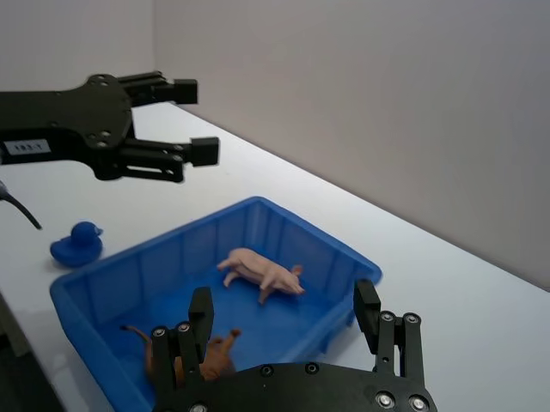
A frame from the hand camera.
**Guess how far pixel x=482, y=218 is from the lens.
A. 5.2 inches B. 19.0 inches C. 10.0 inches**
B. 19.0 inches

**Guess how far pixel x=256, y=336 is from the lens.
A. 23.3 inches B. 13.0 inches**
B. 13.0 inches

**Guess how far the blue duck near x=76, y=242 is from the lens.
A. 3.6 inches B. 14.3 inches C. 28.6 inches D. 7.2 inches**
B. 14.3 inches

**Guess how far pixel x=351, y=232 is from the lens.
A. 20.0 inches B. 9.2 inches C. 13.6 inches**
A. 20.0 inches

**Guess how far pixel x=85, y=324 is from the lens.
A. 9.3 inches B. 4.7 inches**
A. 9.3 inches

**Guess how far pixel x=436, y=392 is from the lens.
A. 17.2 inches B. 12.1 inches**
B. 12.1 inches

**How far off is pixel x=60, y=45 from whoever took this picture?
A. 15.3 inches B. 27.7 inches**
B. 27.7 inches

